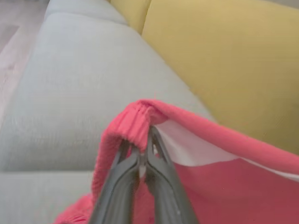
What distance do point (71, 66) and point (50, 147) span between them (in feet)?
0.96

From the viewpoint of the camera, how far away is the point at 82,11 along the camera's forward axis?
51.27 inches

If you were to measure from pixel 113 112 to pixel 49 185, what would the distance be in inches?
9.11

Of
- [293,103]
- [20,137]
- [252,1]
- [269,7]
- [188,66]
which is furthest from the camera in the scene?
[188,66]

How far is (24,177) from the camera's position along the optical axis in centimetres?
27.3

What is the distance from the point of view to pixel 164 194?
0.221 ft

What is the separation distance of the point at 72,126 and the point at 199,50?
58.3 centimetres

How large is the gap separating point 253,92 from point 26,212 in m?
0.57

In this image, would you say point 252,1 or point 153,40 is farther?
point 153,40

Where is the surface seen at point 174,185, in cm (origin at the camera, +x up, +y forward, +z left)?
(-2.5, 7.0, -0.9)

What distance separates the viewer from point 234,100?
62.4 cm

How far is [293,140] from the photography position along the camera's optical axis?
55.2 centimetres

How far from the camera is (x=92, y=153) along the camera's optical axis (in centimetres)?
41.5

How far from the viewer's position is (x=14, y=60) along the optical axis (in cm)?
127.6

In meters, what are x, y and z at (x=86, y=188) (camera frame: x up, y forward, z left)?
(-0.109, 0.284, 0.089)

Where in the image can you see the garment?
(250, 189)

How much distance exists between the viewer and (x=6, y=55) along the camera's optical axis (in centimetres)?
130.5

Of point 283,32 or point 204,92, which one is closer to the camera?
point 283,32
